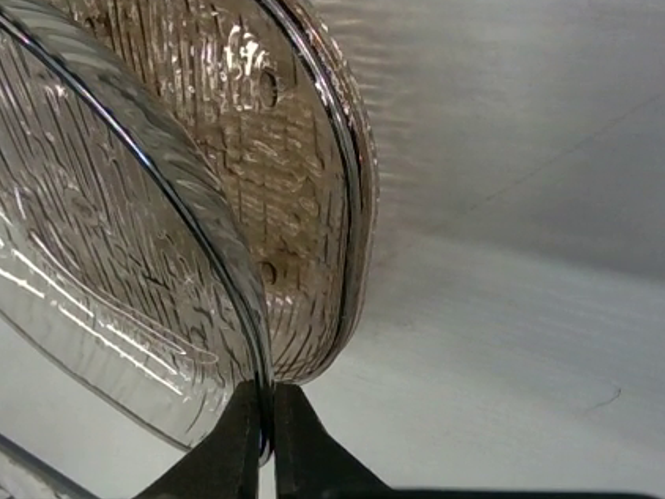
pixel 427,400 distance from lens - 21 centimeters.
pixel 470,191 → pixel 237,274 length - 7 centimeters.
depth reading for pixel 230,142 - 17 centimeters.
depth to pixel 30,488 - 59 centimeters.
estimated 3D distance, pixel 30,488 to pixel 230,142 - 57 centimeters.
